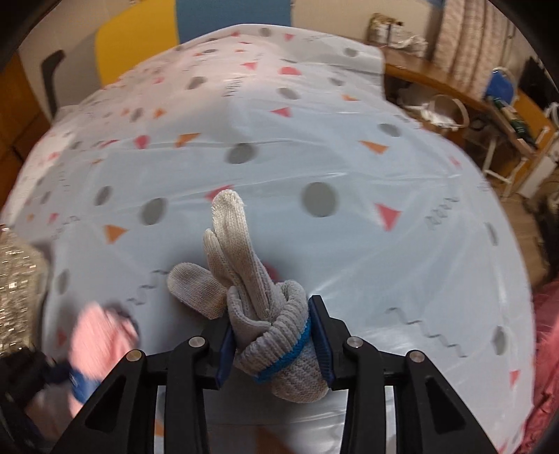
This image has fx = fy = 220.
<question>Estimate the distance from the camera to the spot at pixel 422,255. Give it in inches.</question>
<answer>~5.8 in</answer>
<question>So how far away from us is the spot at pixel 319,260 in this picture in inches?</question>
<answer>~6.0 in</answer>
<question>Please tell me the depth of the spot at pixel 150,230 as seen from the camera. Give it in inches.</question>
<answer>~6.8 in</answer>
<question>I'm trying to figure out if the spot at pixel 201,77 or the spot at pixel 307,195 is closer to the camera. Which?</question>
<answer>the spot at pixel 307,195</answer>
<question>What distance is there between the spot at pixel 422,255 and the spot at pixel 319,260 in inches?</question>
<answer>~3.6 in</answer>
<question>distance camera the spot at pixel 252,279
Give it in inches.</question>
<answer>~3.9 in</answer>
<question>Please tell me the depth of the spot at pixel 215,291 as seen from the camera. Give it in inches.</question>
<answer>~4.8 in</answer>
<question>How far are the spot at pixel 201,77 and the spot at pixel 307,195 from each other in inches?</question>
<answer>~10.2 in</answer>
